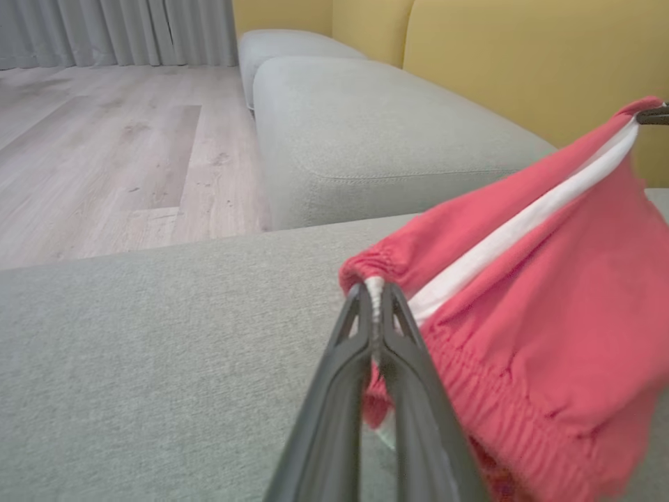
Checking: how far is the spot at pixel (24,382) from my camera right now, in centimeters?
18.4 cm
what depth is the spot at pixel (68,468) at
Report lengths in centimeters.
14.6 cm
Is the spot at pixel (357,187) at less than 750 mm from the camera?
yes
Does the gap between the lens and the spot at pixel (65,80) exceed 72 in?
yes
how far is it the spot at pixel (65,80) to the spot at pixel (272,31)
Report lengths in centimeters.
143.3 cm
